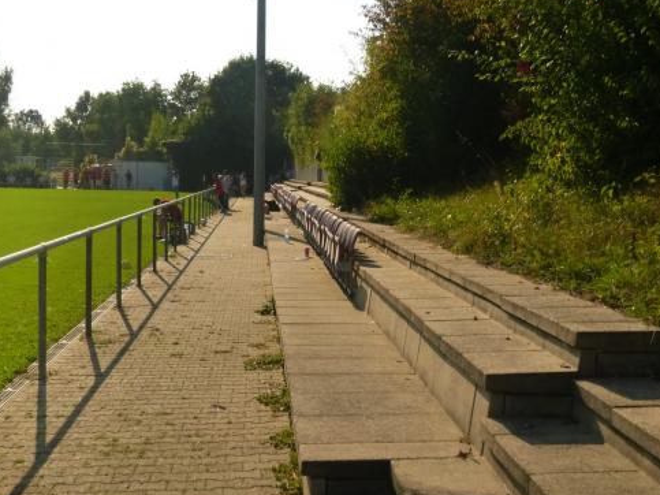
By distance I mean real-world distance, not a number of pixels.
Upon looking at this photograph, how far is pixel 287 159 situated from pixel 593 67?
5695 cm

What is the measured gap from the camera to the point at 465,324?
5.28 m

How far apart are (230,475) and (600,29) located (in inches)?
194

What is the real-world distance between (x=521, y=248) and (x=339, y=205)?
31.6ft

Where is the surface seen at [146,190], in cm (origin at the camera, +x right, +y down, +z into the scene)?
(-1322, -410, 6232)

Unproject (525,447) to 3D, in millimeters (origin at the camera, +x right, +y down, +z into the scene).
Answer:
(802, 822, 3531)

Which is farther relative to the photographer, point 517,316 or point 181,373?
point 181,373

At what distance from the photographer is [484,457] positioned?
152 inches

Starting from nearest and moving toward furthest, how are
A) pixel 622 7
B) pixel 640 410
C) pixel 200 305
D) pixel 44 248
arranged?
pixel 640 410 → pixel 44 248 → pixel 622 7 → pixel 200 305

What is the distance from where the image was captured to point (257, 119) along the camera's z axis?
59.7 ft

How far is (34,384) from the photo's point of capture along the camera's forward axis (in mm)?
5933

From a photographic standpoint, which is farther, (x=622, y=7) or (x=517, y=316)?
(x=622, y=7)

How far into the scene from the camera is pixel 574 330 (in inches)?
158

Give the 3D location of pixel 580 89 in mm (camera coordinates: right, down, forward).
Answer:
(2143, -1353, 7368)

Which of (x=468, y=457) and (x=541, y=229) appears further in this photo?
(x=541, y=229)

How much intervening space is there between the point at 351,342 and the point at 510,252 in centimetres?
149

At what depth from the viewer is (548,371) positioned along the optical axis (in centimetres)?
395

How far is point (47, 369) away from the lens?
20.8ft

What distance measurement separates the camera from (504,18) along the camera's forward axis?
9.02 metres

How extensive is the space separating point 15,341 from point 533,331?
15.6 feet

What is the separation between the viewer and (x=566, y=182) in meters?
8.05

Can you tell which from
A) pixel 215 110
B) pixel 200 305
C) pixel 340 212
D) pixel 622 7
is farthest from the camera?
pixel 215 110

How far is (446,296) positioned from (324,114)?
26.9 metres
